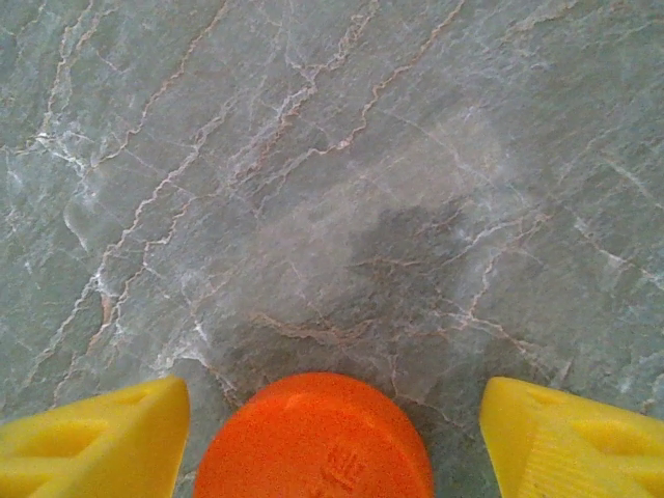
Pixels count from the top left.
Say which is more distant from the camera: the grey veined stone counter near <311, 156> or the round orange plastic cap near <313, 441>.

The grey veined stone counter.

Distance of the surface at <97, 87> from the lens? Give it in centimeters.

Approximately 11.2 centimeters.

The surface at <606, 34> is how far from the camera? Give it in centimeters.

Approximately 9.1 centimeters.

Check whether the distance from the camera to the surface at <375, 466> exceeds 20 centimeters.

No.

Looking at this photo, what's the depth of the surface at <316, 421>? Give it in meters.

Approximately 0.082 meters.

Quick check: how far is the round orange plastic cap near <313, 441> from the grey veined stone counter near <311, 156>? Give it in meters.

Approximately 0.065 meters.

